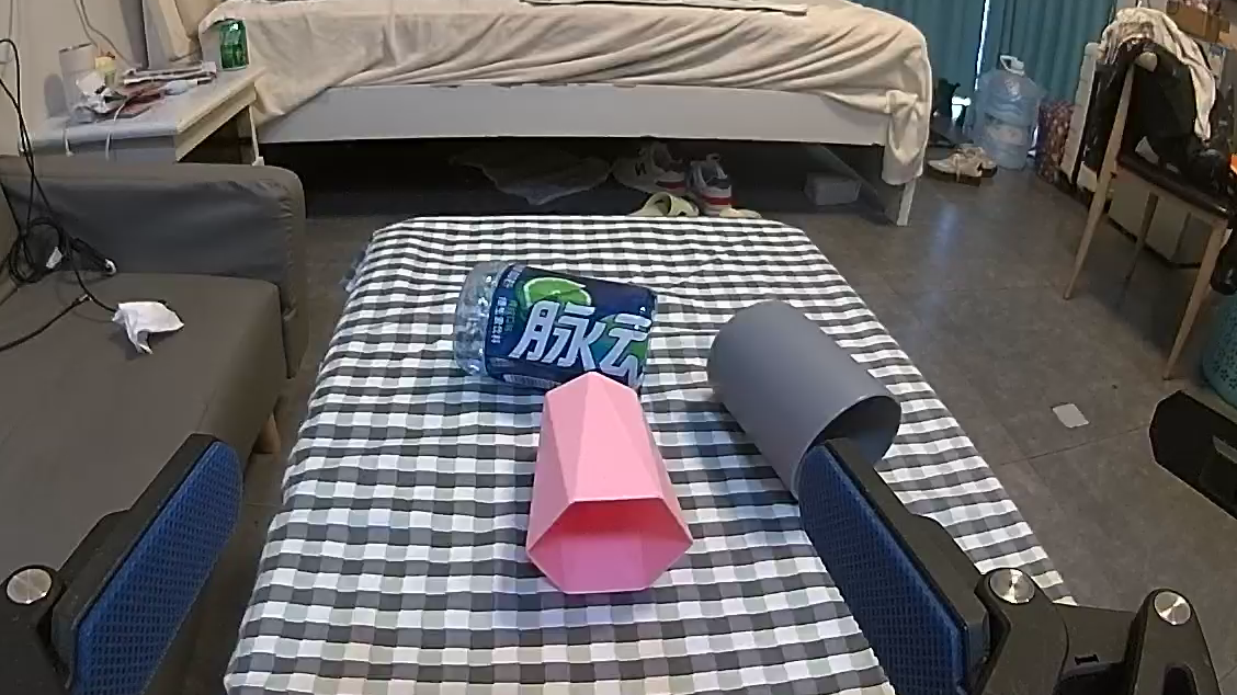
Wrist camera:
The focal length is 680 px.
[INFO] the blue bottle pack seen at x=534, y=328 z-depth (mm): 369
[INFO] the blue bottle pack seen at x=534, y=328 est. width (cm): 6.6
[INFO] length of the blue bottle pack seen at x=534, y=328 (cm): 10.8
